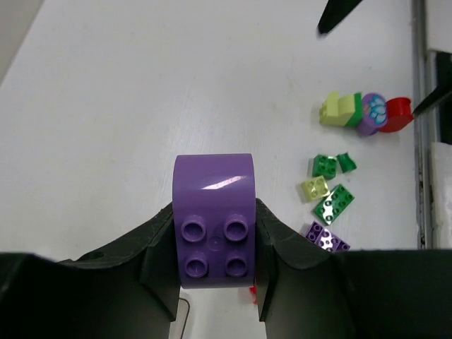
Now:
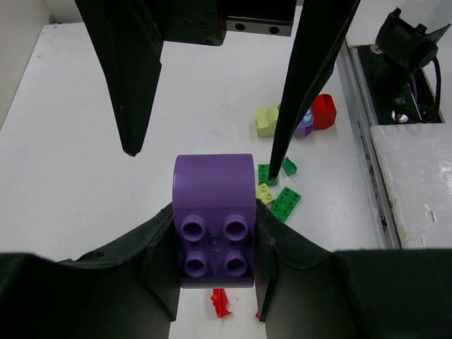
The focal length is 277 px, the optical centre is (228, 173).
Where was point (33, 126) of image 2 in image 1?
[67, 46]
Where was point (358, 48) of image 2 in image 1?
[438, 53]
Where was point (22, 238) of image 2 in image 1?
[46, 175]
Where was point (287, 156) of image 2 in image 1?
[347, 152]
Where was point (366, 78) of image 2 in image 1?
[439, 88]
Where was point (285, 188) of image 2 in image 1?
[340, 185]
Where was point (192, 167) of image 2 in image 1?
moved
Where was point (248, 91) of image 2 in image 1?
[317, 70]
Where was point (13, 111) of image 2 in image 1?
[42, 21]
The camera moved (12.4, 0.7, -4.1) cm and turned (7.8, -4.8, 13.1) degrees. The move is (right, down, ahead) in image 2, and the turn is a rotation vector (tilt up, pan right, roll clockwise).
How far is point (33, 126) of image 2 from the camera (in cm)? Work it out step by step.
In image 1: (67, 46)
Lens distortion: small
Without the rotation = (67, 46) rotated by (-7.8, 4.8, -13.1) degrees = (84, 127)
Parallax in x = 84 − 33 = 51 px
Pixels from centre = 84 − 228 = -144 px
Depth = (focal length × move right − pixels from centre × move ahead) / parallax = (277 × 12.4 − (-144) × (-4.1)) / 51 = (3434.8 − 590.4) / 51 = 2844.4 / 51 = 55.8 cm
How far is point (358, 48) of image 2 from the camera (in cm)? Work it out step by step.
In image 1: (438, 53)
Lens distortion: small
Without the rotation = (438, 53) rotated by (-7.8, 4.8, -13.1) degrees = (433, 43)
Parallax in x = 433 − 358 = 75 px
Pixels from centre = 433 − 228 = 205 px
Depth = (focal length × move right − pixels from centre × move ahead) / parallax = (277 × 12.4 − 205 × (-4.1)) / 75 = (3434.8 − (-840.5)) / 75 = 4275.3 / 75 = 57.0 cm
